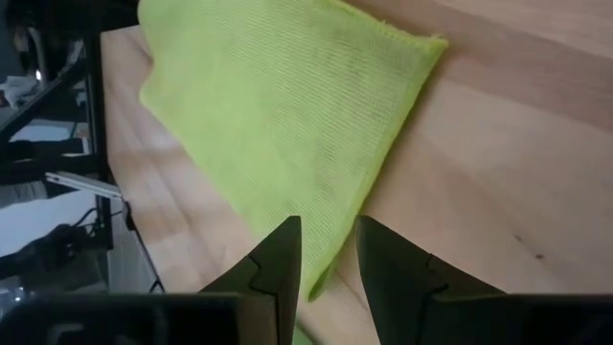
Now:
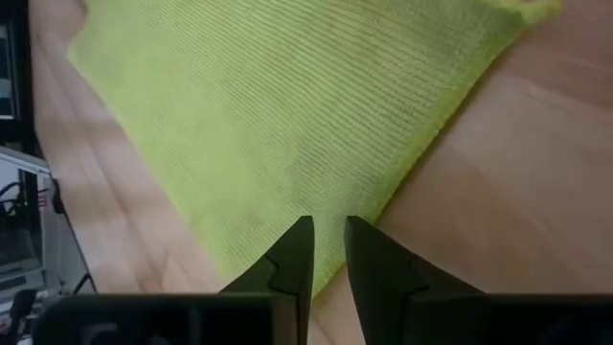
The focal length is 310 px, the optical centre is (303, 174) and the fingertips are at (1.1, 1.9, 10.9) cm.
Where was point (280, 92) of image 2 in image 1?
[300, 108]
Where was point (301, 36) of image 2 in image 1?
[311, 68]
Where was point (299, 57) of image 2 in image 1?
[311, 82]
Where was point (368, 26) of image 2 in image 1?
[353, 58]
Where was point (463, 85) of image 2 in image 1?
[414, 90]
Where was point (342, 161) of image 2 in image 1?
[345, 151]
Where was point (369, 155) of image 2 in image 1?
[362, 144]
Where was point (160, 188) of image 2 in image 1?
[218, 193]
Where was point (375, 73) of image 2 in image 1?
[361, 87]
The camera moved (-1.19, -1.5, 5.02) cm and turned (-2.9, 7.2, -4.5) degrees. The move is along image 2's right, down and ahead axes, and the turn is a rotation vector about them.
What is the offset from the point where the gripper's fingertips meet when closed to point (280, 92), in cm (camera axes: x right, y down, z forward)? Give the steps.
In image 1: (300, 108)
Lens distortion: small
Corrected for the turn = (300, 108) rotated by (2.9, -7.2, 4.5) degrees = (266, 89)
Shift in x = 266 - 280 = -14 px
Pixels from centre = 266 - 303 = -37 px
Depth = (focal length · move right - pixels from centre · move ahead) / shift = (310 · (-1.19) - (-37) · 5.02) / (-14) = (-368.9 - (-185.74)) / (-14) = -183.16 / (-14) = 13.1 cm
Right of the camera = (x - centre x) · depth / focal length = (280 - 303) · 13.1 / 310 = -1.0 cm
Down from the camera = (y - centre y) · depth / focal length = (92 - 174) · 13.1 / 310 = -3.5 cm
From the fingertips = (right, down, depth) - fingertips = (-1.0, -3.5, 13.1) - (1.1, 1.9, 10.9) = (-2.1, -5.4, 2.2) cm
Would the fingertips close on that exact spot? no
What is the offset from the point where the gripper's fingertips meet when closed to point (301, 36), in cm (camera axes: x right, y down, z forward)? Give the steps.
In image 1: (311, 68)
Lens distortion: small
Corrected for the turn = (311, 68) rotated by (2.9, -7.2, 4.5) degrees = (281, 49)
Shift in x = 281 - 301 = -20 px
Pixels from centre = 281 - 303 = -22 px
Depth = (focal length · move right - pixels from centre · move ahead) / shift = (310 · (-1.19) - (-22) · 5.02) / (-20) = (-368.9 - (-110.44)) / (-20) = -258.46 / (-20) = 12.9 cm
Right of the camera = (x - centre x) · depth / focal length = (301 - 303) · 12.9 / 310 = -0.1 cm
Down from the camera = (y - centre y) · depth / focal length = (36 - 174) · 12.9 / 310 = -5.7 cm
From the fingertips = (right, down, depth) - fingertips = (-0.1, -5.7, 12.9) - (1.1, 1.9, 10.9) = (-1.2, -7.6, 2.0) cm
Would the fingertips close on that exact spot? no
